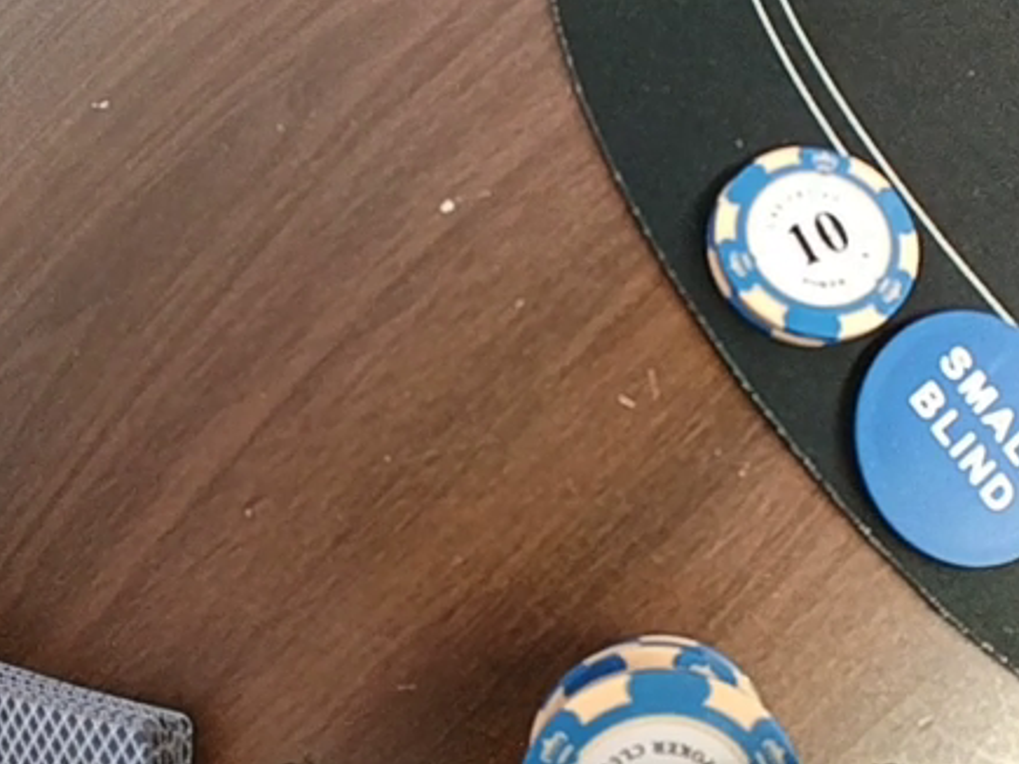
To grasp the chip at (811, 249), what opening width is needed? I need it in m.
0.039 m
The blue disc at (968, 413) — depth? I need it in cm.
13.6 cm
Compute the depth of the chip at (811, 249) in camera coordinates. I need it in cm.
14.2 cm
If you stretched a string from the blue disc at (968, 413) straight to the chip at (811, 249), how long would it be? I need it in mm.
43 mm
